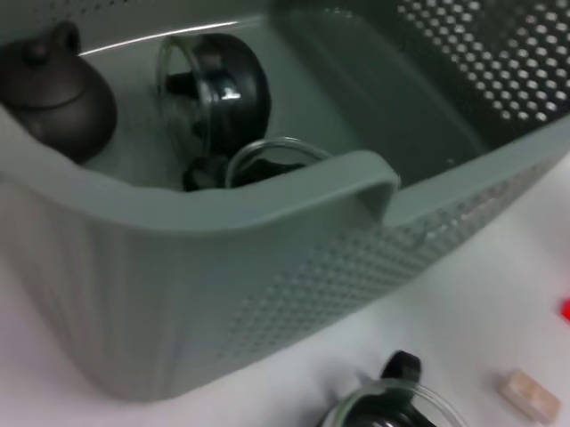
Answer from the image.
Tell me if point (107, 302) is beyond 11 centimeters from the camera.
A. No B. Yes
B
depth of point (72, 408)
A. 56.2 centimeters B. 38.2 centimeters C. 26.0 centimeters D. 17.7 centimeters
C
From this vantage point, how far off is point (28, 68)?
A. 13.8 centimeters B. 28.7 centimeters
B
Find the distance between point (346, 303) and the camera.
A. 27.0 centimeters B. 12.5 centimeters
A
